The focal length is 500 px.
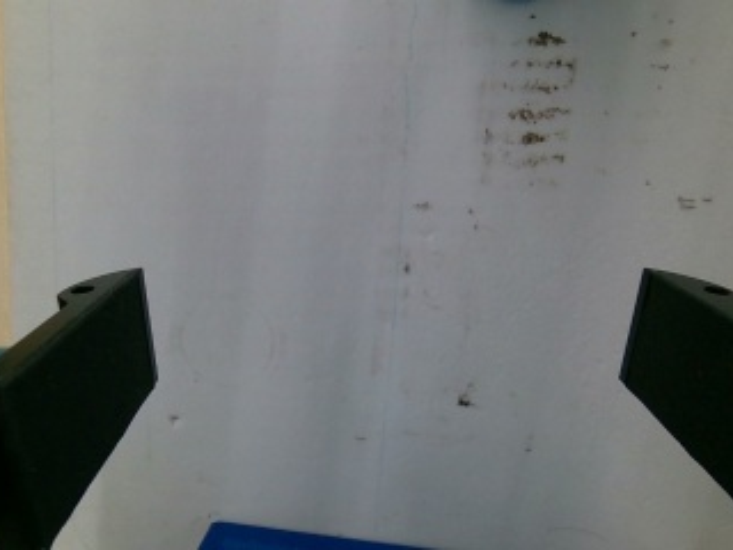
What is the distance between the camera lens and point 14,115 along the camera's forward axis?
0.242m

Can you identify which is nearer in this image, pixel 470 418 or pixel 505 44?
pixel 505 44

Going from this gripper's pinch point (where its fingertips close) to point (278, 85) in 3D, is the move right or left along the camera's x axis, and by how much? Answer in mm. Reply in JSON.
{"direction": "left", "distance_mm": 48}

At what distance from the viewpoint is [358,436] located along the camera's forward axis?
0.263 m

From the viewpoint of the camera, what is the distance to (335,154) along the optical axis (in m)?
0.243

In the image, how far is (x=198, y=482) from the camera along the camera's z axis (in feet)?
0.879

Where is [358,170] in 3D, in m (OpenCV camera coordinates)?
(-0.004, -0.051, 0.245)

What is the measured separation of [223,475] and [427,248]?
0.164 m

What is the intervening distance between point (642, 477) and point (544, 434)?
0.188 ft

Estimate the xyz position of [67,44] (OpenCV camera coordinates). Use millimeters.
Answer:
(-148, -114, 238)

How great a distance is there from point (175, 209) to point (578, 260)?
0.203 m

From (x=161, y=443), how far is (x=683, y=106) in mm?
313

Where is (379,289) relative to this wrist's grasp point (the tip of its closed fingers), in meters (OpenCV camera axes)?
(0.001, 0.006, 0.140)

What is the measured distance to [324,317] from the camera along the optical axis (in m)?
0.255

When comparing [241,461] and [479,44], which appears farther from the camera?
[241,461]

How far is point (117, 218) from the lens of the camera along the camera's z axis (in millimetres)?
249

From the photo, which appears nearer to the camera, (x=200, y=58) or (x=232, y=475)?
(x=200, y=58)

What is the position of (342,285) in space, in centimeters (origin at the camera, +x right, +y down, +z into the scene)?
(-1.2, 0.5, 25.2)

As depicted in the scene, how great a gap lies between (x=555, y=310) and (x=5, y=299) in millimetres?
295

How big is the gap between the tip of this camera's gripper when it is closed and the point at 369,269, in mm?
139

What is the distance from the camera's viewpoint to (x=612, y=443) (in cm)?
26.3

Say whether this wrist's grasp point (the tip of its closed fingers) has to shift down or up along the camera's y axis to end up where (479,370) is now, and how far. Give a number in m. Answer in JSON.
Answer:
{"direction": "down", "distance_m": 0.047}

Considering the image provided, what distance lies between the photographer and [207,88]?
240 millimetres

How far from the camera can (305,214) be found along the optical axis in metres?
0.248

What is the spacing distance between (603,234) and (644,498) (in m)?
0.142
